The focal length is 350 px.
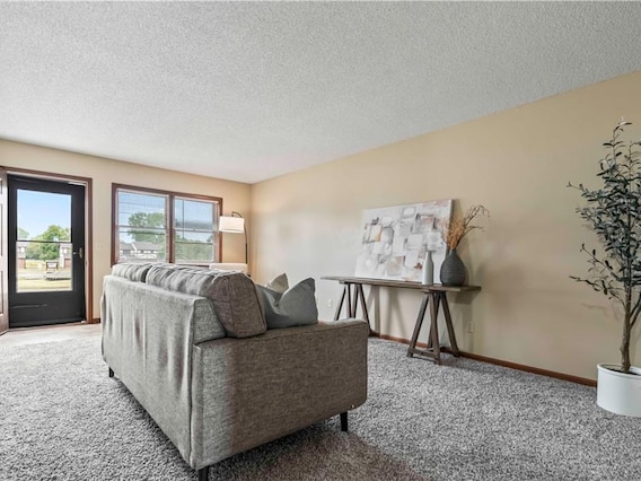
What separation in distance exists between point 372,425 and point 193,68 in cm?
276

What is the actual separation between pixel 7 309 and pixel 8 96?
2785 millimetres

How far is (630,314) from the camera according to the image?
8.29 feet

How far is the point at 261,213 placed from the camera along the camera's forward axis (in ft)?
21.8

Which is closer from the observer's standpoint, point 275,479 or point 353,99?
point 275,479

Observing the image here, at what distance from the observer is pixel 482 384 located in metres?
2.87

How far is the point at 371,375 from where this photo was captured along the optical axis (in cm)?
299

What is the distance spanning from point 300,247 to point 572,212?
366 cm

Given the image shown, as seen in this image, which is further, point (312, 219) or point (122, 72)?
point (312, 219)

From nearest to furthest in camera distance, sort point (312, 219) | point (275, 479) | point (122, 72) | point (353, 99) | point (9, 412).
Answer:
point (275, 479) < point (9, 412) < point (122, 72) < point (353, 99) < point (312, 219)

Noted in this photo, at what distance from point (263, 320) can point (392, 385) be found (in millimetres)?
1559

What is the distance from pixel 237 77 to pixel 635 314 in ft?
11.2

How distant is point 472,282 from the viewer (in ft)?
12.1

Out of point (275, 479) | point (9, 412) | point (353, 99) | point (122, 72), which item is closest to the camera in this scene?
point (275, 479)

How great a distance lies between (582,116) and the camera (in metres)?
3.04

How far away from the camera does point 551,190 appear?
318 cm

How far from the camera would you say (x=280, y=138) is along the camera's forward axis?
424 centimetres

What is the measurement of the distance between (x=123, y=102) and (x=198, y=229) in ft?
10.8

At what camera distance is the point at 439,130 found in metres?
4.01

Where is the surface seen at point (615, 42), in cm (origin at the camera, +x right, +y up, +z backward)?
(194, 130, -239)

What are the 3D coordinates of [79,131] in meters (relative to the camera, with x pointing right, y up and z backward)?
(-2.79, 1.26, -3.95)

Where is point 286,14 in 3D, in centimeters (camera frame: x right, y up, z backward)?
(-20, 133, -205)
